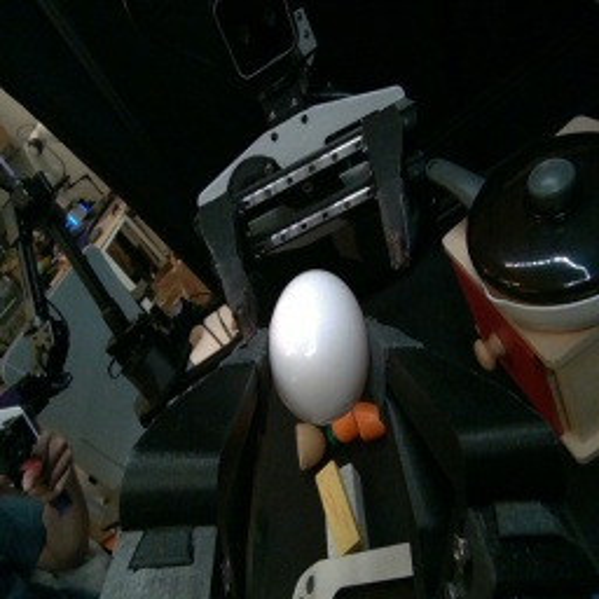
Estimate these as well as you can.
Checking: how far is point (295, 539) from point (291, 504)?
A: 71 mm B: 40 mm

B

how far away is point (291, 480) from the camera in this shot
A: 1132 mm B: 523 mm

B

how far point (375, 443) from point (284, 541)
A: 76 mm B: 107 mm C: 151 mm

C

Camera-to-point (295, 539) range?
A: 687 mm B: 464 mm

B

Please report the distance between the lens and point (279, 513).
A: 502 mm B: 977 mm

A

